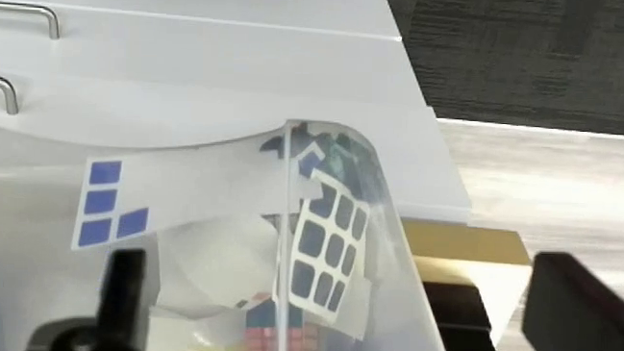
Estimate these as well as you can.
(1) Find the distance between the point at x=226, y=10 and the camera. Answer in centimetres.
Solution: 74.5cm.
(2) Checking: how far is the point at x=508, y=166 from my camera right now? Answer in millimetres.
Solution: I'd say 1568mm.
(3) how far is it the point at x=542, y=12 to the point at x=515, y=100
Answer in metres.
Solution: Best guess: 0.179m.
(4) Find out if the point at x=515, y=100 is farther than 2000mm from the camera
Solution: no
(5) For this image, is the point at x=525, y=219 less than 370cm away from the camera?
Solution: yes
